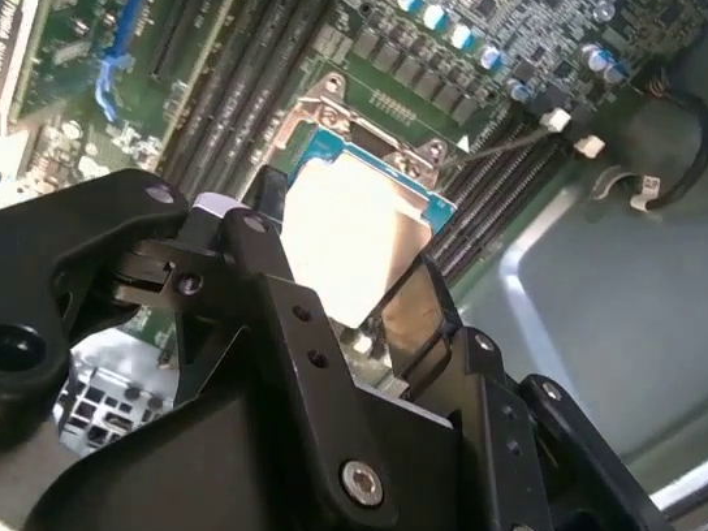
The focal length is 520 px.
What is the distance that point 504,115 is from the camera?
0.230m

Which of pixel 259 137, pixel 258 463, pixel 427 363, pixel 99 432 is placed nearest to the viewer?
pixel 258 463

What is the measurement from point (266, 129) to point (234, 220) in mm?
132

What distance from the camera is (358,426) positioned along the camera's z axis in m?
0.072

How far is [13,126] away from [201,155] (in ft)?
0.273

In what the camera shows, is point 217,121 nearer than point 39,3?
No

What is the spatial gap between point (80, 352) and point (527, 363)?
276 millimetres

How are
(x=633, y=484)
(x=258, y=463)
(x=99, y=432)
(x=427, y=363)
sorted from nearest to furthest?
1. (x=258, y=463)
2. (x=633, y=484)
3. (x=427, y=363)
4. (x=99, y=432)

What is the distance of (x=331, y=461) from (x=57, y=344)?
3.6 cm

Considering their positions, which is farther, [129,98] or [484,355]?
[129,98]

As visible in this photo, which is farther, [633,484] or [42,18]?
[42,18]

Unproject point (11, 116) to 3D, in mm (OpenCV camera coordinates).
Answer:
(-111, -48, 159)

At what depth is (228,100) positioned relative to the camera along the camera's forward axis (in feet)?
0.730

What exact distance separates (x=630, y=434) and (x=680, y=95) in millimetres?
131

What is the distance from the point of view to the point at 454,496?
0.264 feet

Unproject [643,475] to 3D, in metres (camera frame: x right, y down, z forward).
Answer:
(0.082, 0.060, 0.150)

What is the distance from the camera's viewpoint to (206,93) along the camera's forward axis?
220 mm

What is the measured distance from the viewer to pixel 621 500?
93 mm

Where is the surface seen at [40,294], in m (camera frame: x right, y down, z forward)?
(-0.041, 0.004, 0.065)

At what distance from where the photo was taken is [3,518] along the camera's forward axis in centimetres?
5.1

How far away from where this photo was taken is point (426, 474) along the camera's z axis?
3.19 inches

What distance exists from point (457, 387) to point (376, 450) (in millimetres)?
42

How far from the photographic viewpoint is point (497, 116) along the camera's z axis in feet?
0.757
